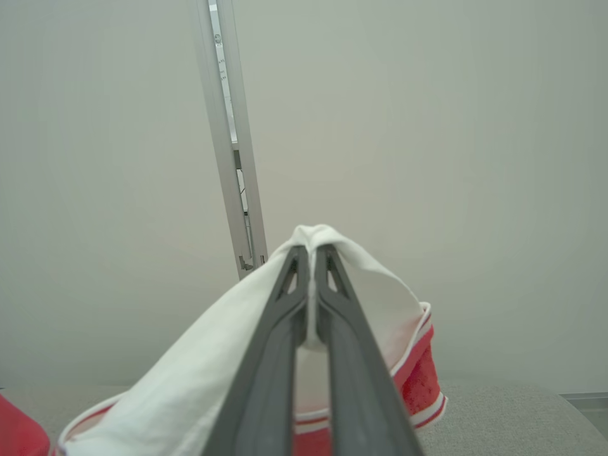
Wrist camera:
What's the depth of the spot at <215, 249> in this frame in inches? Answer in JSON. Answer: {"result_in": 30.0}
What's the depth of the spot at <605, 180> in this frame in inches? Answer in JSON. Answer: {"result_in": 25.2}
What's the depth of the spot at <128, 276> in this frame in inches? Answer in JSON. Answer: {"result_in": 31.8}
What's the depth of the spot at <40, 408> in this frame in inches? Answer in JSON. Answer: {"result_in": 18.4}
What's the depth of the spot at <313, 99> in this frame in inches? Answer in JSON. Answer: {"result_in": 25.1}
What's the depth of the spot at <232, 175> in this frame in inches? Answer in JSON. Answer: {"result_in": 27.6}
